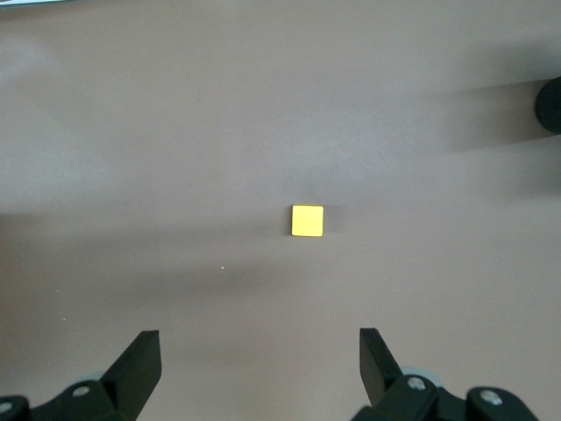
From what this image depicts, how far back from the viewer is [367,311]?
61.0 centimetres

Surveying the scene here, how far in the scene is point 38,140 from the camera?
1.973 ft

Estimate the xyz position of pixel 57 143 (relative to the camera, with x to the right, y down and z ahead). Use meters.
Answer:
(-0.403, -0.122, 0.601)

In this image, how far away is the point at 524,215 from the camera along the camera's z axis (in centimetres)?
58.4

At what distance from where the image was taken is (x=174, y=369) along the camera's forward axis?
24.89 inches

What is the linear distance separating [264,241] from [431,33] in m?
0.45

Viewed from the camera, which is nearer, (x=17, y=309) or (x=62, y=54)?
(x=62, y=54)

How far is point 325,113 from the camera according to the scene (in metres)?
0.58

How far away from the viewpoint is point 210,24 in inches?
22.56

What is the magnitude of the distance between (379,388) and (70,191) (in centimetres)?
65.0

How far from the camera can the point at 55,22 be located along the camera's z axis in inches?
22.90

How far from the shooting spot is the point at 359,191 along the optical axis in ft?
1.94

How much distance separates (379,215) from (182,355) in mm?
443

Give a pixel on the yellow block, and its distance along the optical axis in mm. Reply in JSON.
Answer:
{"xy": [307, 220], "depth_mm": 550}

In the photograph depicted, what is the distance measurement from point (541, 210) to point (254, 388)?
0.60 metres

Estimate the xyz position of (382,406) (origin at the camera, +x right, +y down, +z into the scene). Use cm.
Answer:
(2.8, 5.4, 9.3)

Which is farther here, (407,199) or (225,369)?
(225,369)
